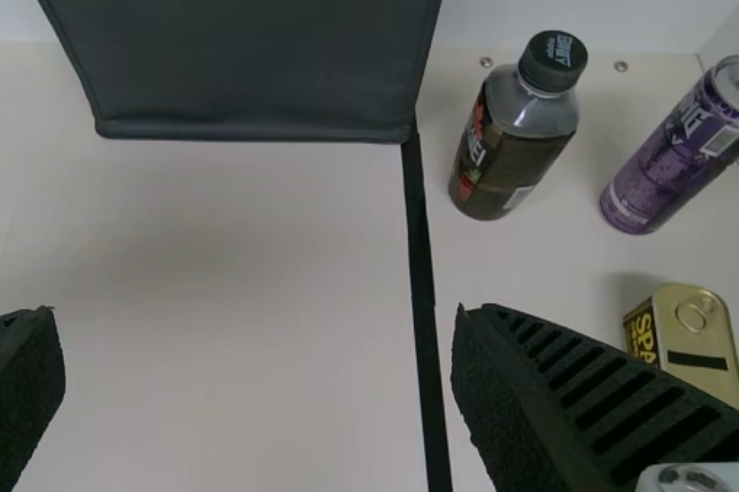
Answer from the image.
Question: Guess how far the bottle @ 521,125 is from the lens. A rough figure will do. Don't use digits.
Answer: three hundred ninety-seven millimetres

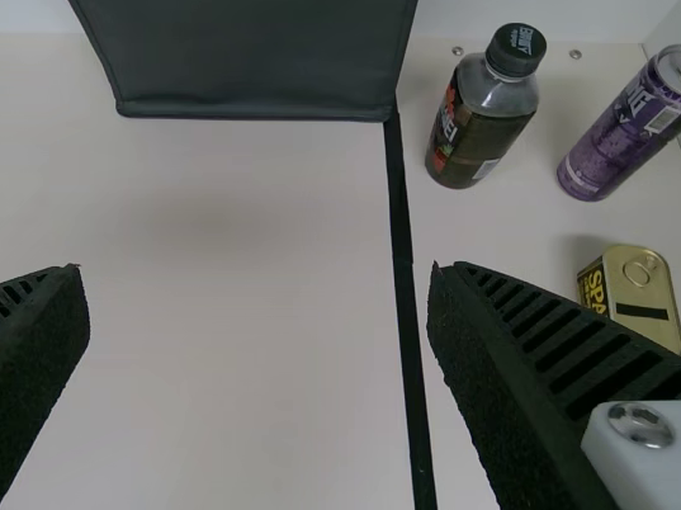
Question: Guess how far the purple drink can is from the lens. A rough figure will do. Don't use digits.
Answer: three hundred eighty-three millimetres

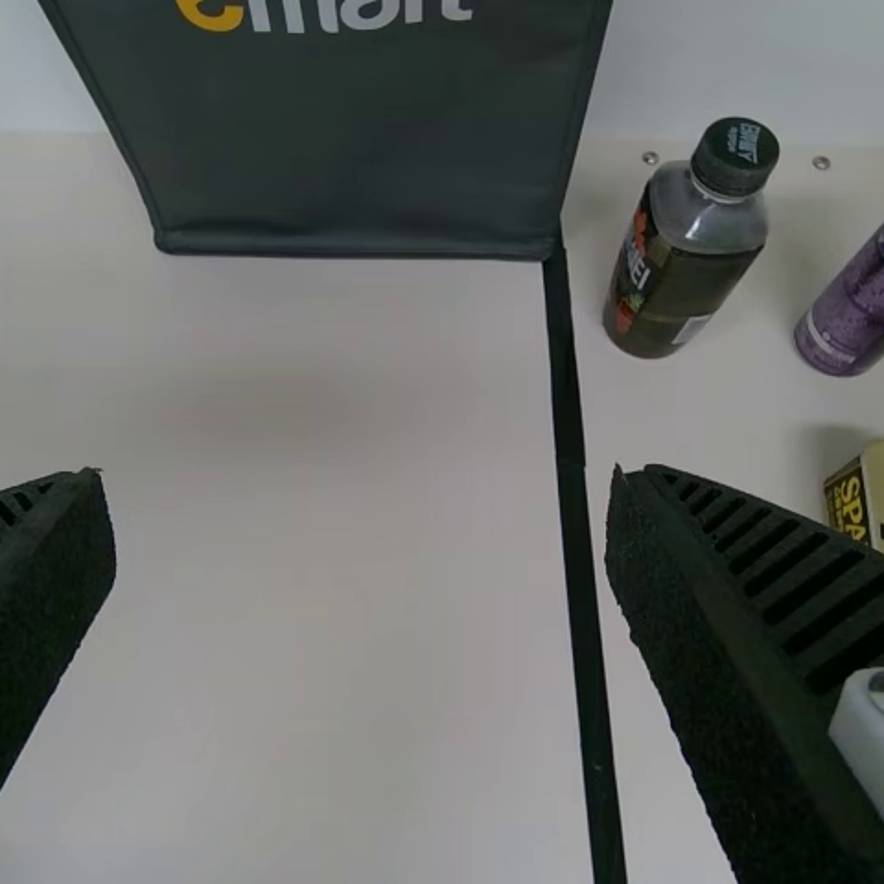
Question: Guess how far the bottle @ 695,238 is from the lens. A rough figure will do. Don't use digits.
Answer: three hundred ninety-eight millimetres

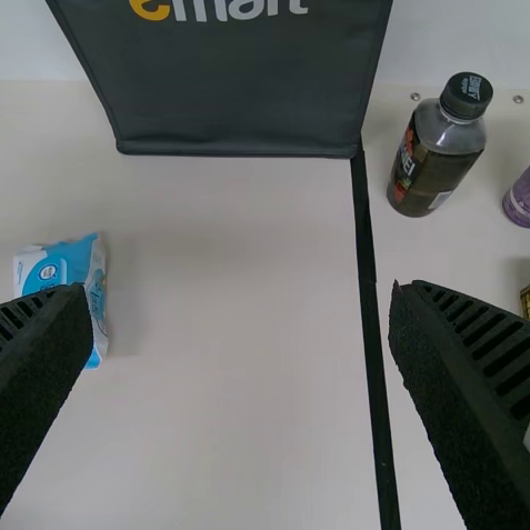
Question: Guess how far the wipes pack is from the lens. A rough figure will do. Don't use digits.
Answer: four hundred twenty-two millimetres

